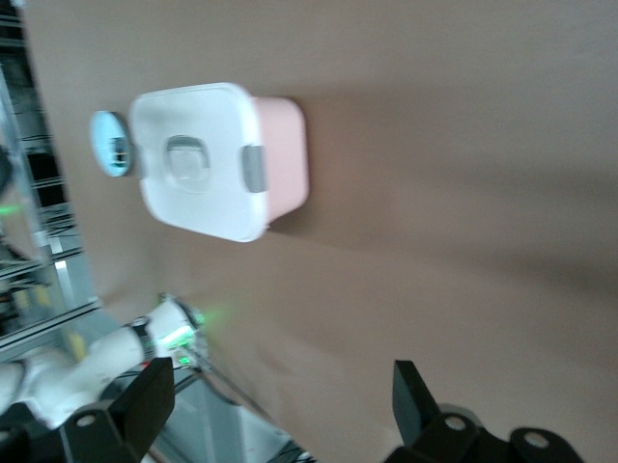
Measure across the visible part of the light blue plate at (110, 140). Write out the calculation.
Physical span ≈ 18.2 cm
Opposite edges: (101, 111), (120, 175)
Span in the image = √((120 - 101)² + (175 - 111)²) = 67 px
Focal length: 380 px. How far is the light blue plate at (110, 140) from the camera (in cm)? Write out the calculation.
Depth = focal length · physical span / span in the image = 380 · 18.2 / 67 = 103.2 cm
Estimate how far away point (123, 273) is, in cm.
132.0
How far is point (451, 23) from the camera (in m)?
0.458
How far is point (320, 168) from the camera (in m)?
0.645
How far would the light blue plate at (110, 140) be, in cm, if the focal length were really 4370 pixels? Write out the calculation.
Depth = focal length · physical span / span in the image = 4370 · 18.2 / 67 = 1187.1 cm
